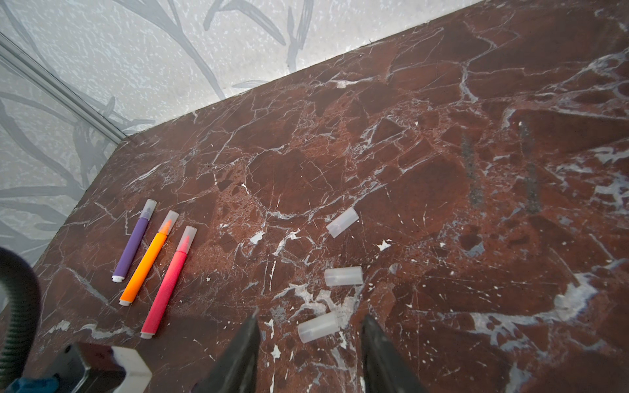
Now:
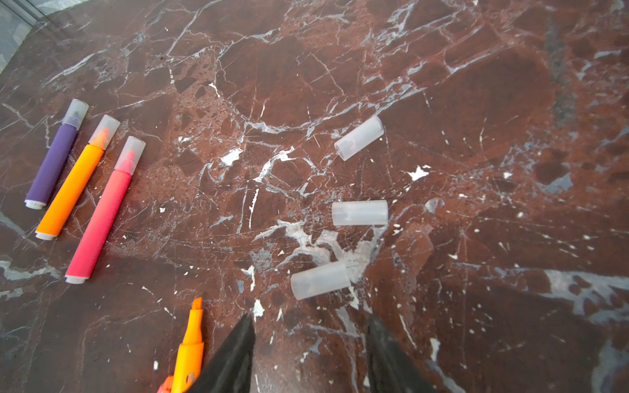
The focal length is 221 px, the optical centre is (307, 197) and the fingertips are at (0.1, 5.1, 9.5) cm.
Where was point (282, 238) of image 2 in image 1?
[292, 297]
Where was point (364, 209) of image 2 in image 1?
[347, 273]
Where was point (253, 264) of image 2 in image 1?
[273, 318]
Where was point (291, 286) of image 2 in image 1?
[298, 332]
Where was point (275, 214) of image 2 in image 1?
[287, 279]
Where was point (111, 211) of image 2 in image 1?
[173, 281]
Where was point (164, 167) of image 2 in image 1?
[209, 246]
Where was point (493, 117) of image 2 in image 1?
[431, 203]
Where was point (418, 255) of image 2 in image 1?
[385, 306]
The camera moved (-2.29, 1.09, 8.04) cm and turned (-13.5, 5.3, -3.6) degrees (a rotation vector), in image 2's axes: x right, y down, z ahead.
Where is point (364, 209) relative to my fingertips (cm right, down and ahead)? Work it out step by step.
In image 1: (347, 273)
Lens distortion: small
Without the rotation = (347, 273) rotated by (13.5, -5.3, 3.6) degrees = (322, 219)
Disparity in x = 322 − 364 = -42 px
Pixels from centre = 322 − 307 = 15 px
Depth = (focal length × move right − pixels from centre × move ahead) ÷ disparity = (221 × (-2.29) − 15 × 8.04) ÷ (-42) = (-506.09 − 120.6) ÷ (-42) = -626.69 ÷ (-42) = 14.9 cm
Right of the camera = (x − centre x) × depth ÷ focal length = (364 − 307) × 14.9 ÷ 221 = 3.8 cm
Down from the camera = (y − centre y) × depth ÷ focal length = (209 − 197) × 14.9 ÷ 221 = 0.8 cm
Offset = (right, down, depth) − fingertips = (3.8, 0.8, 14.9) − (0.1, 5.1, 9.5) = (3.7, -4.3, 5.4) cm
Between the fingers? no
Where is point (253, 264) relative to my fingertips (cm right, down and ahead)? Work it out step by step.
In image 1: (273, 318)
Lens distortion: small
Without the rotation = (273, 318) rotated by (13.5, -5.3, 3.6) degrees = (250, 256)
Disparity in y = 256 − 264 = -8 px, too small to triangulate
Depth ≈ 16.3 cm
Right of the camera ≈ -4.0 cm
Down from the camera ≈ 4.6 cm
Offset = (right, down, depth) − fingertips = (-4.0, 4.6, 16.3) − (0.1, 5.1, 9.5) = (-4.1, -0.5, 6.8) cm
Between the fingers? no
